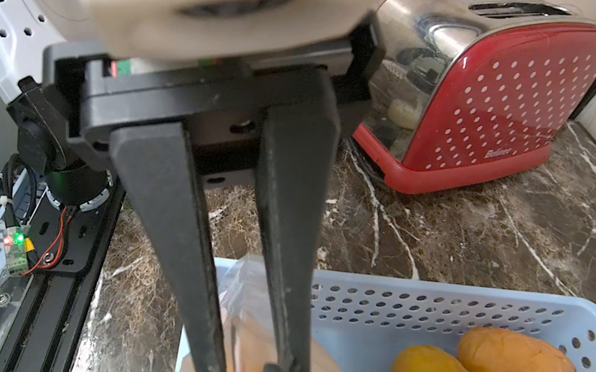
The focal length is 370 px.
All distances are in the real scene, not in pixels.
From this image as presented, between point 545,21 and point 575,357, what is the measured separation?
303 mm

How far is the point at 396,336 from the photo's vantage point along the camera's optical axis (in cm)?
37.2

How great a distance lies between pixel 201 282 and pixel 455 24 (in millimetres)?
409

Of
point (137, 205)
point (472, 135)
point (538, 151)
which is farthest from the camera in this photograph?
point (538, 151)

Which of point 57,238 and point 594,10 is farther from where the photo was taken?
point 594,10

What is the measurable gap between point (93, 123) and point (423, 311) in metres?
0.325

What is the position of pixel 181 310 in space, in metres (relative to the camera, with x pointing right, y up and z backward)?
(-0.032, -0.031, -0.097)

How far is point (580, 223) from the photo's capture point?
546 mm

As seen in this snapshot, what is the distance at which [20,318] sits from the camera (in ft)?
1.007

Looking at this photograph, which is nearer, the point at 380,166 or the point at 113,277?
the point at 113,277

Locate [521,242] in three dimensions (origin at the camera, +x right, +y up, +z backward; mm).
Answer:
(263, -63, -500)

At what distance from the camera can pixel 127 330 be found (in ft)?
1.071

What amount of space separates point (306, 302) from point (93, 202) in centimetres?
35.8

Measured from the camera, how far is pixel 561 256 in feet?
1.640

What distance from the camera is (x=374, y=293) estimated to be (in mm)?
327

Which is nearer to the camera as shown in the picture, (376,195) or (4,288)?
(4,288)

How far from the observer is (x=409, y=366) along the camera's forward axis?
0.321 m

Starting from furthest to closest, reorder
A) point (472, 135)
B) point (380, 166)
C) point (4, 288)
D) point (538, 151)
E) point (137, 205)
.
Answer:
point (538, 151), point (380, 166), point (472, 135), point (4, 288), point (137, 205)

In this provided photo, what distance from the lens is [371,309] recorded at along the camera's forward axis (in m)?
0.346

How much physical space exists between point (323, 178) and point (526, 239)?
1.592ft

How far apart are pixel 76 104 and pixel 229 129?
0.049 meters

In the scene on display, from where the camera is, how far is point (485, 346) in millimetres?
339

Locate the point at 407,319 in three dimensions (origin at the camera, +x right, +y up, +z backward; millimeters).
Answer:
(95, -111, -358)
